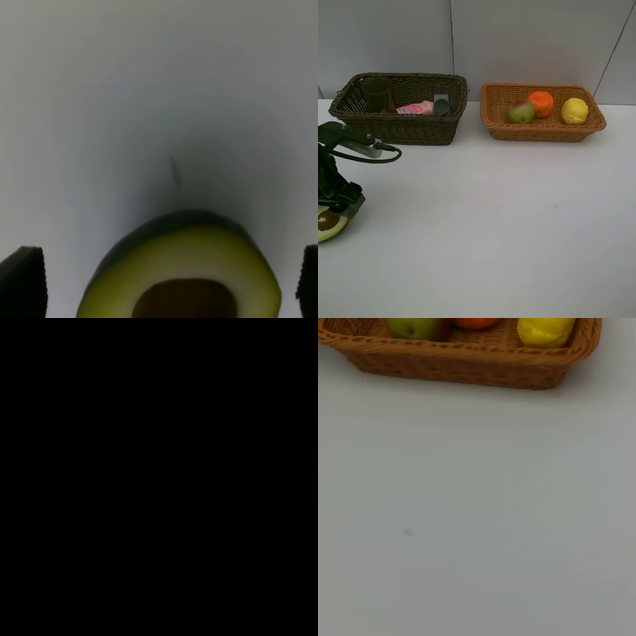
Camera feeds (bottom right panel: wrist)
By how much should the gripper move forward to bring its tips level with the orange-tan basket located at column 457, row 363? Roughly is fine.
0.42 m.

